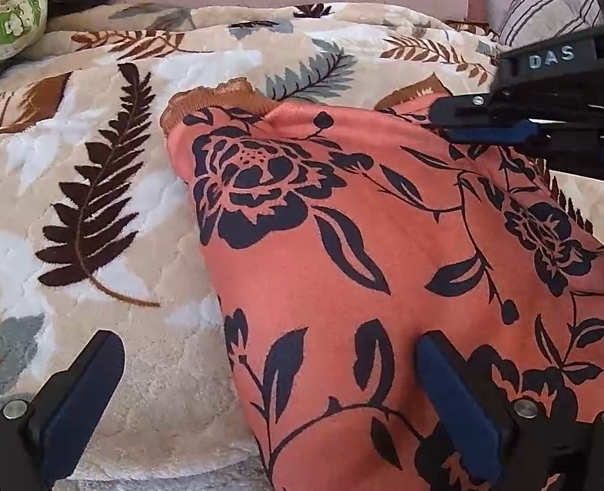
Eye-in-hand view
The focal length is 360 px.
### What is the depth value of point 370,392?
That's 9.9 cm.

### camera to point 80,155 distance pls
Somewhere near 20.9 cm.

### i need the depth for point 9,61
I'd estimate 27.1 cm.

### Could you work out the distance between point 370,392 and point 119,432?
approx 10.1 cm

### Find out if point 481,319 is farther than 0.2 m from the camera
no

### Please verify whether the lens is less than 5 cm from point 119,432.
no

